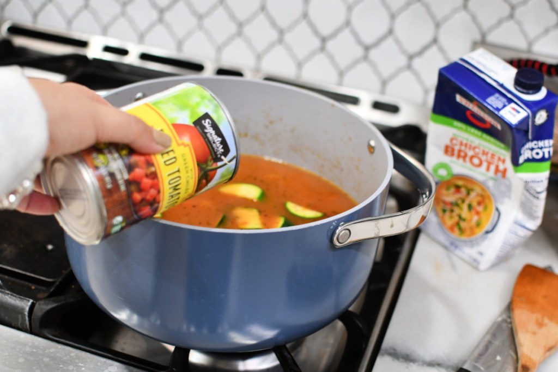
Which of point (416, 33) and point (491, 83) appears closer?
point (491, 83)

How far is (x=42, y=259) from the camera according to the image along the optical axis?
71 centimetres

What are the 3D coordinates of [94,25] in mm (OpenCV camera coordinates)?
(-350, -305, 1095)

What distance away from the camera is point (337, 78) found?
1026mm

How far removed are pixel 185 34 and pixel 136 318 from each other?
640 millimetres

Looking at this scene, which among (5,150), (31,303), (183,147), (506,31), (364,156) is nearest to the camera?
(5,150)

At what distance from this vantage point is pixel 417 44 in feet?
3.15

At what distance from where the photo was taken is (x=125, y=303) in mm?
561

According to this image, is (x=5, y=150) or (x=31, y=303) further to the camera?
(x=31, y=303)

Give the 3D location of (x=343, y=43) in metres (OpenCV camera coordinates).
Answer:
(0.11, -0.25, 0.99)

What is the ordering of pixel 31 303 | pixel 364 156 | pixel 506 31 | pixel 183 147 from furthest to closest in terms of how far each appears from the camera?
pixel 506 31, pixel 364 156, pixel 31 303, pixel 183 147

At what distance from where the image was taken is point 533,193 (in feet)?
2.37

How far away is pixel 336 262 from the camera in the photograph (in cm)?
56

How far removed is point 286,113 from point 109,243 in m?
0.36

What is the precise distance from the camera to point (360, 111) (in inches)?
39.8

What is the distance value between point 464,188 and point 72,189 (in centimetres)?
55

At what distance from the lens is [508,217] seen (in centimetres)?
76

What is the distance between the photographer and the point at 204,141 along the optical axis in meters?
0.51

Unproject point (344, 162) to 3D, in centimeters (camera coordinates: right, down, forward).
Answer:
(9, -3, 80)

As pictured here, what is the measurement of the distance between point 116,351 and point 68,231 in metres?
0.19

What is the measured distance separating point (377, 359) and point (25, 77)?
1.51 feet

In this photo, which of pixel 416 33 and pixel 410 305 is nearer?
pixel 410 305

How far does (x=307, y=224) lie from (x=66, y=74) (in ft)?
2.33
